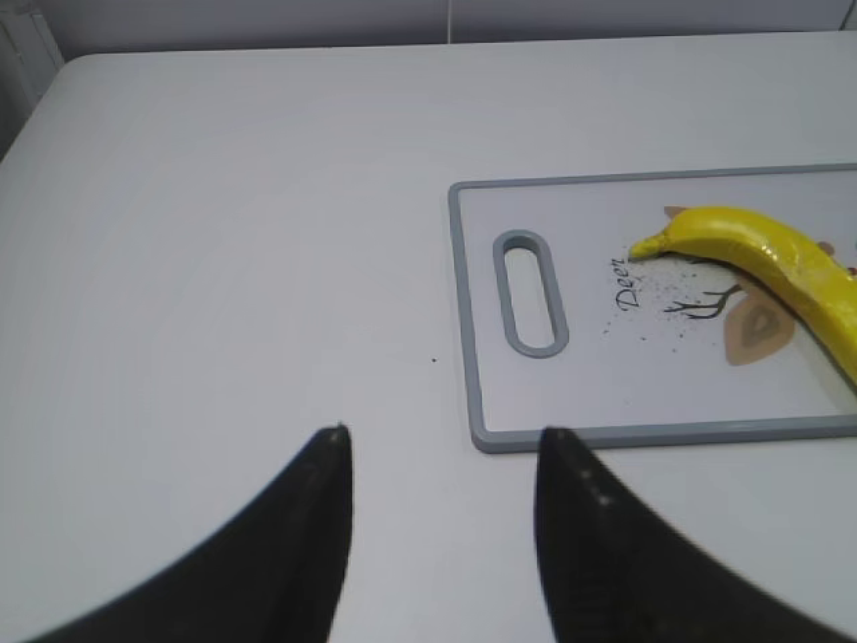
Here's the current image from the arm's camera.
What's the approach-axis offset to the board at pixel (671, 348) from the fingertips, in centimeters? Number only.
27.8

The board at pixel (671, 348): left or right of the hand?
right

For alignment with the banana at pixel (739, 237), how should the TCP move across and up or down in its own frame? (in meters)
0.200 right; 0.041 down

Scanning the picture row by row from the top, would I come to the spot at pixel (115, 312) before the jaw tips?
yes

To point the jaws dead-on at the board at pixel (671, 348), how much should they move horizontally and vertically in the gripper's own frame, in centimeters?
14.6 right; 10.0 down

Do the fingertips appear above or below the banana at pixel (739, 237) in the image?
below

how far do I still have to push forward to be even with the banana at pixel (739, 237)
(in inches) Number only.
12.9

